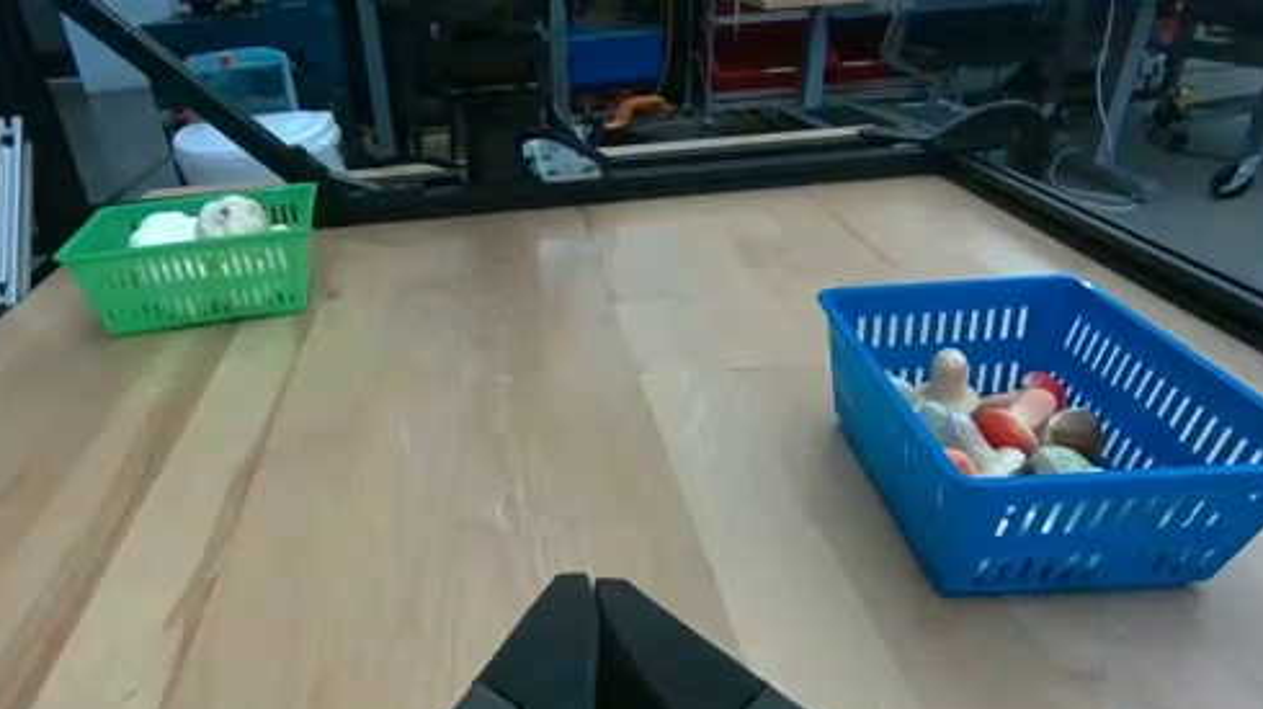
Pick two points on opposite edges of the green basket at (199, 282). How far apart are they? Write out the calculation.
Physical size ≈ 14.1 cm
Edge pixels: (75, 275), (311, 245)
Apparent size = √((311 − 75)² + (275 − 245)²) = 238 px
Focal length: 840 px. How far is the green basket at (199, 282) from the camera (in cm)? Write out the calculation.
Depth = focal length × physical size / apparent size = 840 × 14.1 / 238 = 49.8 cm
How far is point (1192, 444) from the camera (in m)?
0.288
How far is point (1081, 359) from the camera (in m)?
0.346
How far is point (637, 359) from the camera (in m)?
0.451
